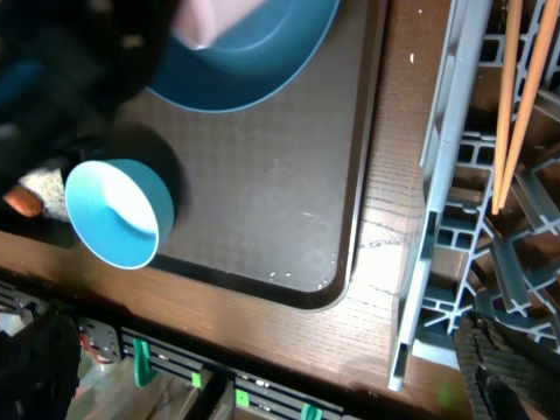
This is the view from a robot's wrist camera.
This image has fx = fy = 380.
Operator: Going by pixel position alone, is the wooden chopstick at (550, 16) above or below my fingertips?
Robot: above
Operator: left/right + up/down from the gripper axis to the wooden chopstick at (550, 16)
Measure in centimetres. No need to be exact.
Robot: right 16 centimetres, up 8 centimetres
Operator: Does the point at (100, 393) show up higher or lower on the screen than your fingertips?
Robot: lower
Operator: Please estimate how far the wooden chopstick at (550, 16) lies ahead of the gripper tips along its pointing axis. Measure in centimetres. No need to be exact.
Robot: approx. 17 centimetres
